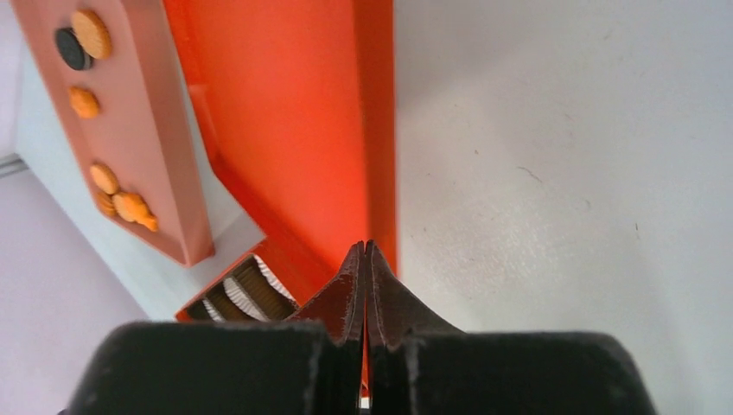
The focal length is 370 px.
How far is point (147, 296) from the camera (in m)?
0.783
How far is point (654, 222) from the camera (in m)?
0.228
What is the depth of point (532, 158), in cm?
24.8
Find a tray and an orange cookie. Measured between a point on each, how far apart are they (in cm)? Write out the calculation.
Tray: pixel (136, 138), depth ≈ 47.1 cm
Orange cookie: pixel (85, 104), depth ≈ 46.2 cm
Offset in the image plane ≈ 7.3 cm
Depth offset = 47.1 - 46.2 = 0.9 cm
Total distance = √(offset in the image plane² + depth offset²) = √(7.3² + 0.9²) = 7.4 cm
